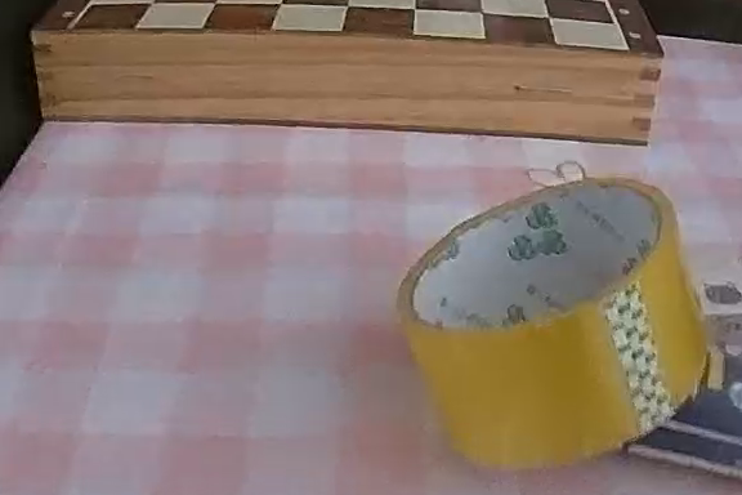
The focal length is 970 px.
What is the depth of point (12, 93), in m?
0.389
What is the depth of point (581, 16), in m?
0.439
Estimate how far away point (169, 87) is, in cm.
40.4
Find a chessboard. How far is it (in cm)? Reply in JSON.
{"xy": [171, 32], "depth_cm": 39.1}
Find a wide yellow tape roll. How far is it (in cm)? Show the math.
Pixel: (550, 357)
Opposite edges: (417, 363), (692, 289)
Size in pixels = sqrt((692 - 417)^2 + (363 - 289)^2) = 285 px
Physical size: about 7.6 cm
Depth = focal length * physical size / size in pixels = 970 * 7.6 / 285 = 25.9 cm
